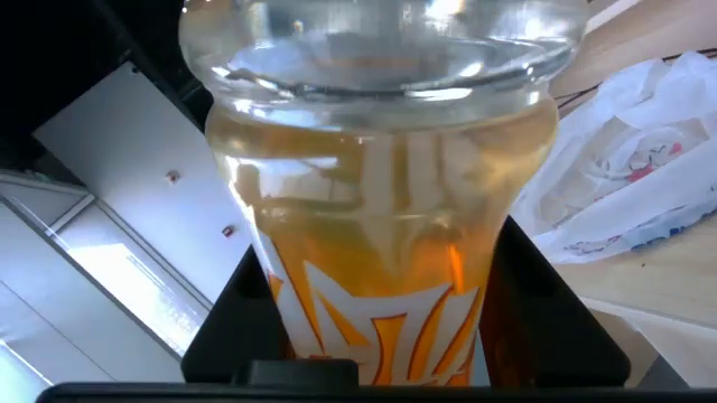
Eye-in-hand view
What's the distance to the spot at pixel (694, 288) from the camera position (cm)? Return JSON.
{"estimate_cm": 31.6}

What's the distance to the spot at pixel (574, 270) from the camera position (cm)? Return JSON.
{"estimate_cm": 44.4}

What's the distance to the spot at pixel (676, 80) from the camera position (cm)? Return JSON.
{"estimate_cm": 39.2}

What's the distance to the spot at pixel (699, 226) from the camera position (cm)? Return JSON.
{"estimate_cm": 35.0}

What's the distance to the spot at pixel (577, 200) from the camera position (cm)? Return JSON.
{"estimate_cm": 53.4}

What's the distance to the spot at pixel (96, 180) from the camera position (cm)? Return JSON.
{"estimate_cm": 320.2}

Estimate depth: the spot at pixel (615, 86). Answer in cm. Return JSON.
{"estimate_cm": 45.2}

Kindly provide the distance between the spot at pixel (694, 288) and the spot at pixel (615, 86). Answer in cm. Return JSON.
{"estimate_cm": 26.0}

